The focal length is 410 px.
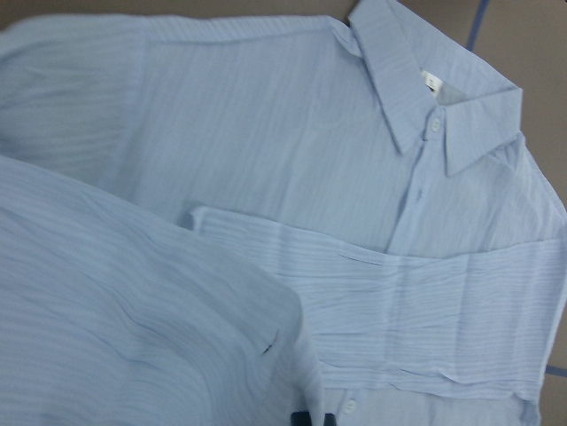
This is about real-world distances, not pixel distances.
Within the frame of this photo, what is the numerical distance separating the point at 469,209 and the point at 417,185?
7.5cm

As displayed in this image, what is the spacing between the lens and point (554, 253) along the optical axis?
18.72 inches

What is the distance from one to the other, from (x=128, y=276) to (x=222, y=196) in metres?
0.09

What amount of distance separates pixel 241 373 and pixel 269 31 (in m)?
0.23

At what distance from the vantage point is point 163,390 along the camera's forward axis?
22.6 cm

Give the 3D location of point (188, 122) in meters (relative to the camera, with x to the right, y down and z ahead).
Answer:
(-0.062, -0.061, 0.268)

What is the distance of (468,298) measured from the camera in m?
0.41

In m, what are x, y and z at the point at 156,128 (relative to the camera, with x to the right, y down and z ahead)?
(-0.080, -0.055, 0.258)

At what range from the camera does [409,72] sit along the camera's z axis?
0.35 meters

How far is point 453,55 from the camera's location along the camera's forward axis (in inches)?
14.89

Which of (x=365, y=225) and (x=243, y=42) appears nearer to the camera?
(x=243, y=42)

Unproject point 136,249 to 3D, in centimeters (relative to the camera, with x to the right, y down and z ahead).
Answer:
(-7.9, 1.8, 22.2)

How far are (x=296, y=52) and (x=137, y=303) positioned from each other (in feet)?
0.67

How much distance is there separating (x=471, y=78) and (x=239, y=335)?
329mm

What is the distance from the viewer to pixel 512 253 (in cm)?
44.2

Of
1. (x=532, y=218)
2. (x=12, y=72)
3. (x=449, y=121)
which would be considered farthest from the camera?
(x=532, y=218)

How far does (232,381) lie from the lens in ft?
0.72

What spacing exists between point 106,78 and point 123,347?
155 mm

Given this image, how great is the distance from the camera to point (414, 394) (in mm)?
381

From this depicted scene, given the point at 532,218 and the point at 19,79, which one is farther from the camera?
the point at 532,218

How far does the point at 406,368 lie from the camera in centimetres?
37.3

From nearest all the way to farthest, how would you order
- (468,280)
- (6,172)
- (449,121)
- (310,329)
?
(6,172), (310,329), (449,121), (468,280)
